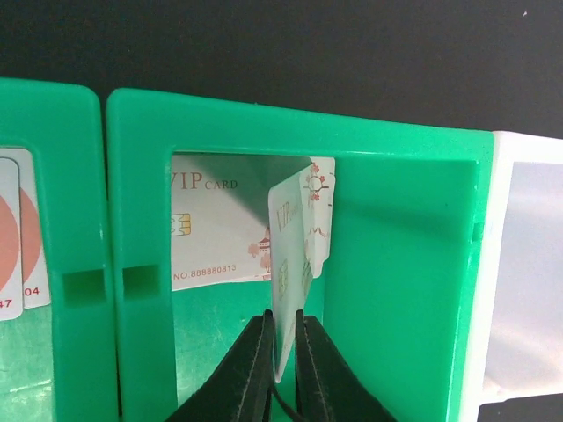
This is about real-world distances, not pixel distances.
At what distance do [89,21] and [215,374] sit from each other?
4.99 inches

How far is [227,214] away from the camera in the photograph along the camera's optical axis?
144 mm

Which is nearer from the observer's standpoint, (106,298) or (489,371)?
(106,298)

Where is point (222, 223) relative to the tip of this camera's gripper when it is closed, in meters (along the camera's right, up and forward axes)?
(-0.025, 0.029, 0.048)

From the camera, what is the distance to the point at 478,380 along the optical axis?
0.443ft

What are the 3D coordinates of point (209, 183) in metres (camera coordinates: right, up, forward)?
(-0.029, 0.012, 0.137)

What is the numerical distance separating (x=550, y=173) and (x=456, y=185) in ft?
0.39

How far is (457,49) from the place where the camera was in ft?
0.72

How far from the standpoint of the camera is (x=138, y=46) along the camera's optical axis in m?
0.13

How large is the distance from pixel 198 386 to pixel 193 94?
131mm

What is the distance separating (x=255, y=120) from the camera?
7.2 cm

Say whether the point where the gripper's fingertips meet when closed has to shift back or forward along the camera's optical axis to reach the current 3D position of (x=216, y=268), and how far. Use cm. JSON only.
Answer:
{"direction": "forward", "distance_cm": 5.0}

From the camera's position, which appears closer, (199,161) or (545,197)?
(199,161)

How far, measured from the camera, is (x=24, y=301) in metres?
0.12

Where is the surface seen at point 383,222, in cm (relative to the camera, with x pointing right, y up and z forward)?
(4.4, -0.4, 15.2)

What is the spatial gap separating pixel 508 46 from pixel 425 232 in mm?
201

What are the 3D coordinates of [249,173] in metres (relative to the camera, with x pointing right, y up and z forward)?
(-0.014, 0.017, 0.145)

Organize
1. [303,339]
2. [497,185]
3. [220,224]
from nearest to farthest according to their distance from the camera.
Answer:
[303,339], [497,185], [220,224]

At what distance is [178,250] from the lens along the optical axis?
137mm

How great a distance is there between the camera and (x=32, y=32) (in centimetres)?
11.4

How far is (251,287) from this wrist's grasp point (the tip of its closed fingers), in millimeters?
71

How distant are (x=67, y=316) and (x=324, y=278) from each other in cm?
14.3

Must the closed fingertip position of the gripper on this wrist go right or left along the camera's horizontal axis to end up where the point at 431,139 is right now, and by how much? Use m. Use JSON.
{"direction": "right", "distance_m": 0.043}

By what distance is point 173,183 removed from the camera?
5.14 inches

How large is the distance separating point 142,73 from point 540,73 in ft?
0.98

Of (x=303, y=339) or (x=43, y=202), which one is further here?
(x=303, y=339)

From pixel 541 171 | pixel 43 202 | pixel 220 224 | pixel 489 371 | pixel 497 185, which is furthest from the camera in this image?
pixel 489 371
